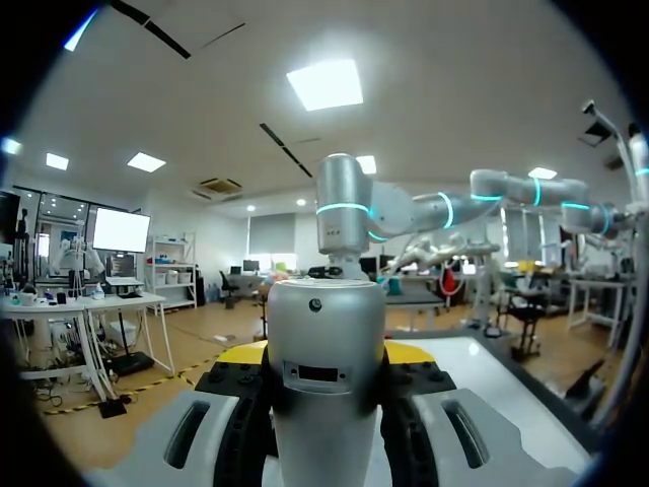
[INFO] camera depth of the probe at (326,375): 0.07 m
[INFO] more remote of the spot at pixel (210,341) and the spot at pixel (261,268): the spot at pixel (261,268)
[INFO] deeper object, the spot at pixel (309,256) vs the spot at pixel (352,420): the spot at pixel (309,256)
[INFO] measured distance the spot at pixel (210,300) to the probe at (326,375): 5.63 m
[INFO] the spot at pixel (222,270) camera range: 5.13 m
